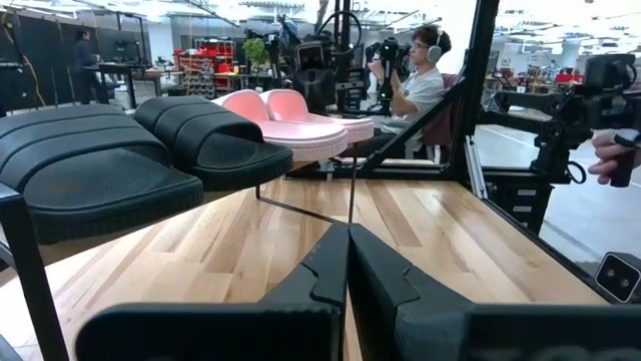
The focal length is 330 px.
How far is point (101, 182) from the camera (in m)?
0.189
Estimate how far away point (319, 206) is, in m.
0.627
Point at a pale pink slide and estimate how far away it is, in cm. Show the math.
Location: (285, 103)
Endpoints: (262, 99), (373, 131)
Apparent size = sqrt((373 - 262)^2 + (131 - 99)^2) = 116 px
Real size ≈ 15.8 cm
Depth = focal length * real size / apparent size = 330 * 15.8 / 116 = 44.9 cm
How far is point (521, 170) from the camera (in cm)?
82.7
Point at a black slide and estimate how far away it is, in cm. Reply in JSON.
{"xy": [221, 151], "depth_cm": 26.7}
